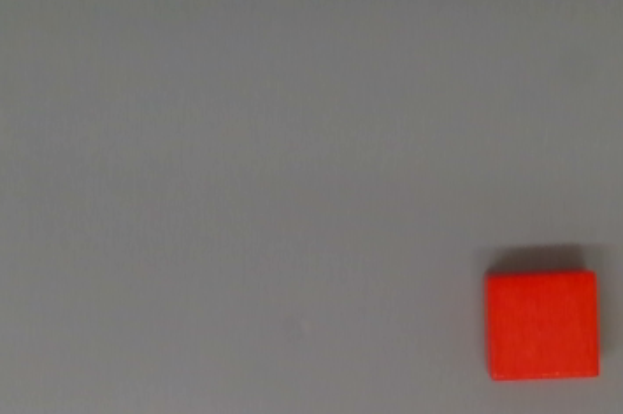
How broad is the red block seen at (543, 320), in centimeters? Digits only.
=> 4.6
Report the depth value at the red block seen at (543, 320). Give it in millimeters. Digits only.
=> 446
